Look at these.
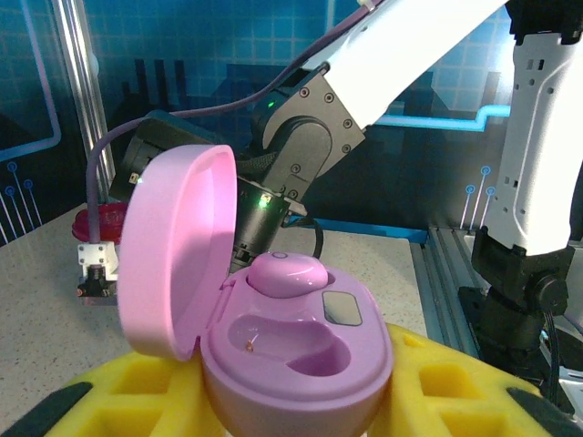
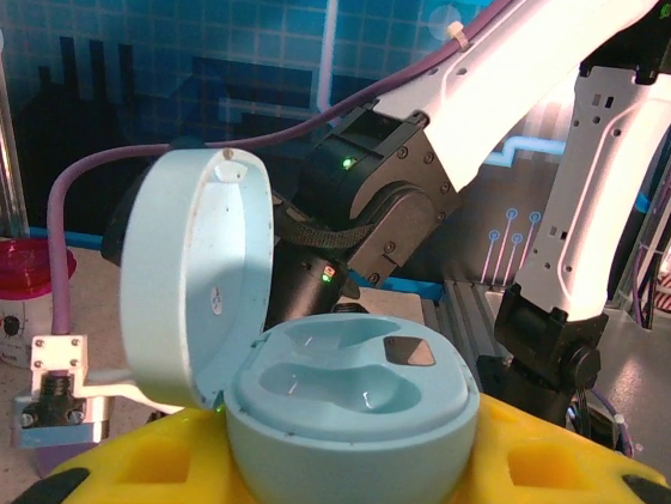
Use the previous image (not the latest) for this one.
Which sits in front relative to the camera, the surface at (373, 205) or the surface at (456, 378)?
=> the surface at (456, 378)
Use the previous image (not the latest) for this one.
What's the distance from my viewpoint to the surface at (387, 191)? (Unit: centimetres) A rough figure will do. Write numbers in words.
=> seventy-one centimetres
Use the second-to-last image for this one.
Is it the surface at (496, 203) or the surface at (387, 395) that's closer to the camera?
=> the surface at (387, 395)
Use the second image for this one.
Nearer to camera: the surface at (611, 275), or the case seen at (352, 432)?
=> the case seen at (352, 432)
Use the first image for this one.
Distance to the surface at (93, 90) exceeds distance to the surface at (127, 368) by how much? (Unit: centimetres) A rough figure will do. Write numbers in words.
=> sixty-seven centimetres
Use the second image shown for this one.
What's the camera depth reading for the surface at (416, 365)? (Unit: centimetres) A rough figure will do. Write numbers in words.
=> eight centimetres
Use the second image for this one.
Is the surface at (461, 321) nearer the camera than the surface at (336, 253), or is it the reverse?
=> the surface at (336, 253)
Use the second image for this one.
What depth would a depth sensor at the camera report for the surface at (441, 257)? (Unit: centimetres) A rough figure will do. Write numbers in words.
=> seventy-five centimetres
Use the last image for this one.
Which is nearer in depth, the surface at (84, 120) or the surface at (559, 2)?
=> the surface at (559, 2)
